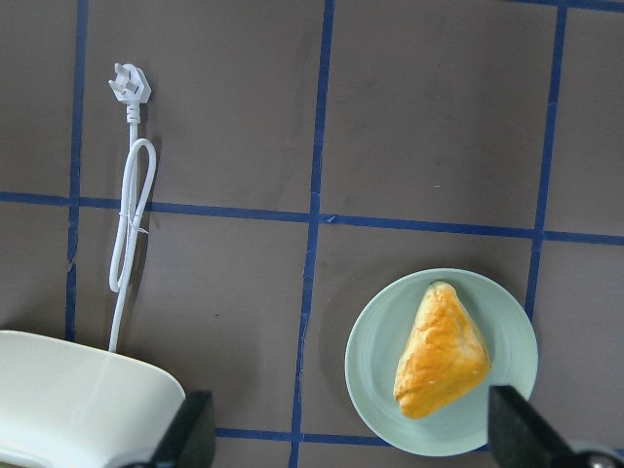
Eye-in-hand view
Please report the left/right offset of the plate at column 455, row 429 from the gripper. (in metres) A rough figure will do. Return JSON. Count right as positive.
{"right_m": 0.14}
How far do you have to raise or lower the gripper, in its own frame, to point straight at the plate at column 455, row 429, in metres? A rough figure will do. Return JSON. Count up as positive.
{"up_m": -0.18}
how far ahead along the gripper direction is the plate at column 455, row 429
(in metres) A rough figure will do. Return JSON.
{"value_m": 0.31}
